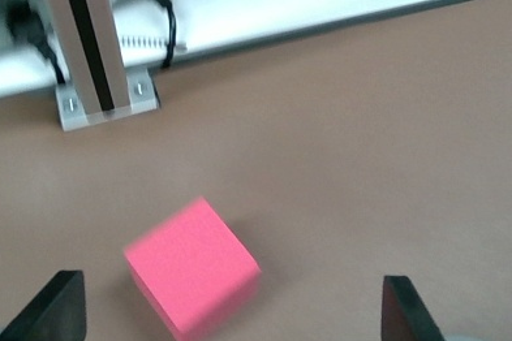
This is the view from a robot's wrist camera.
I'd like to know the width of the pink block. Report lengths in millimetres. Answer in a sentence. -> It measures about 64mm.
